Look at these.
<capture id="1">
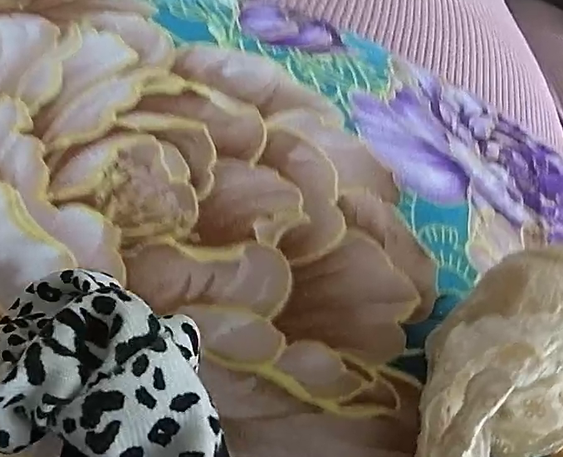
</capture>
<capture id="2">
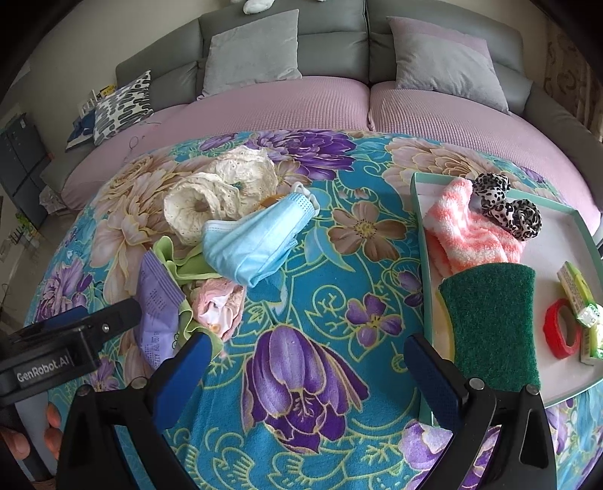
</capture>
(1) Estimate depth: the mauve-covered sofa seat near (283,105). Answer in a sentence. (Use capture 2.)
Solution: The mauve-covered sofa seat near (283,105) sits about 0.435 m away.
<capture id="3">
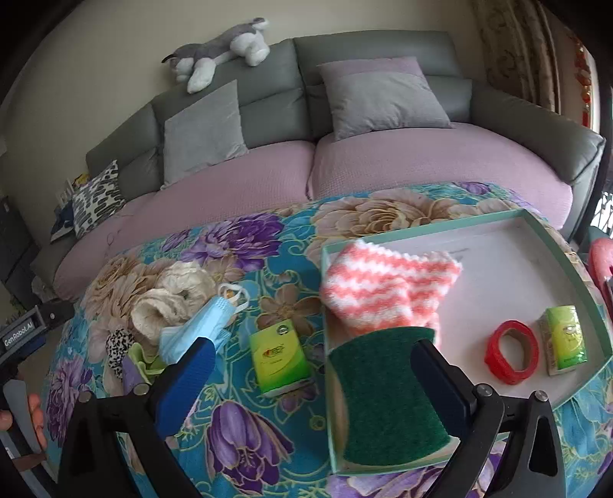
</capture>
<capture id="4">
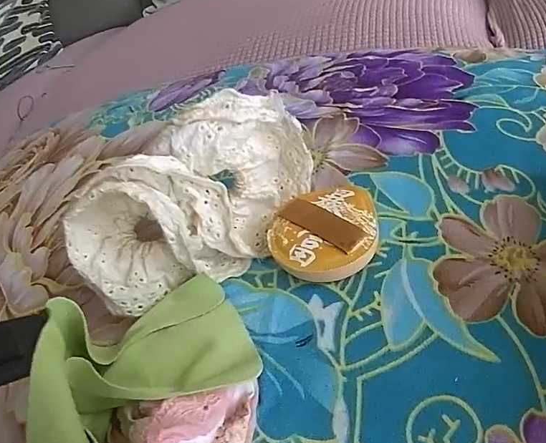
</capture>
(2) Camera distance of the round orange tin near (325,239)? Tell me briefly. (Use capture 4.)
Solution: About 0.182 m.
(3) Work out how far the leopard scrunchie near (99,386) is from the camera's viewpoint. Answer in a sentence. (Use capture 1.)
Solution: It's roughly 0.083 m from the lens.
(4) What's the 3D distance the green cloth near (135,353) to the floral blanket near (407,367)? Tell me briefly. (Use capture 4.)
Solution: 0.101 m
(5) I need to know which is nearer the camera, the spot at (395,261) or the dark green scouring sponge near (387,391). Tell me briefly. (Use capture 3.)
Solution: Closer: the dark green scouring sponge near (387,391)
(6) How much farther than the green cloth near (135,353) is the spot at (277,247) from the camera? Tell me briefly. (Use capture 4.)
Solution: Approximately 0.037 m.
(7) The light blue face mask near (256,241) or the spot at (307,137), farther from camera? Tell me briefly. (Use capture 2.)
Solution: Probably the spot at (307,137).
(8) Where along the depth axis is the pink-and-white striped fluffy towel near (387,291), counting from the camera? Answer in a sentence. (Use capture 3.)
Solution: Its depth is about 0.189 m.
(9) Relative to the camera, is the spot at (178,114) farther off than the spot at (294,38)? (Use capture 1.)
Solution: No.
